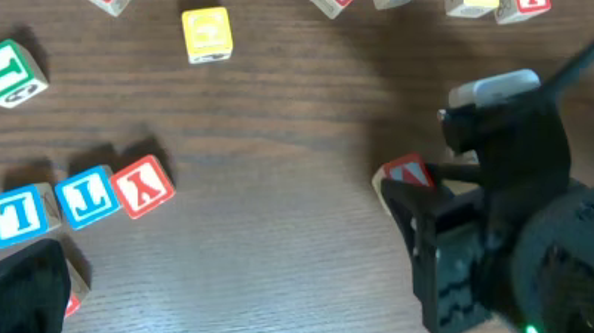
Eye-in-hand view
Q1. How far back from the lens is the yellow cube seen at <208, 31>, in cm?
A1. The yellow cube seen at <208, 31> sits about 32.2 cm away.

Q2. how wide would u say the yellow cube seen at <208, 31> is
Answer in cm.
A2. Close to 2.9 cm.

